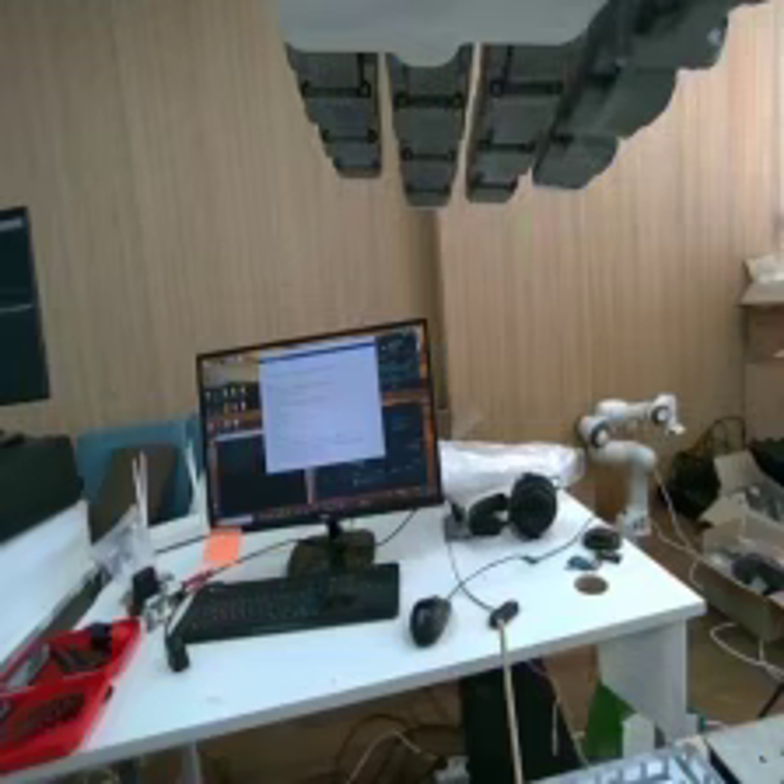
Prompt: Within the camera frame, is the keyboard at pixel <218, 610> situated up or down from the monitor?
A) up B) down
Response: B)

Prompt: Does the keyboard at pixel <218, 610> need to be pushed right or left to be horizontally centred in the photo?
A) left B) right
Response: B)

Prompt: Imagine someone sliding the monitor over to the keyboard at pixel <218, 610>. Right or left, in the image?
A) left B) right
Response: A)

